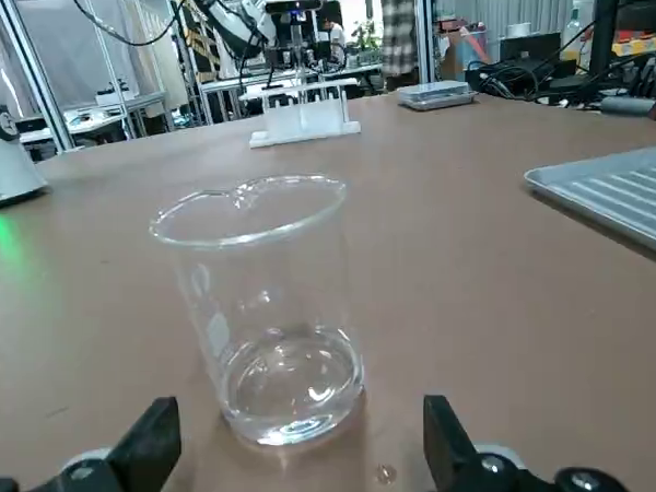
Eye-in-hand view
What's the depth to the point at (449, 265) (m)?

0.300 m

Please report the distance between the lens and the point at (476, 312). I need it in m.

0.244 m

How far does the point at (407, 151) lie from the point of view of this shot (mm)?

636 mm

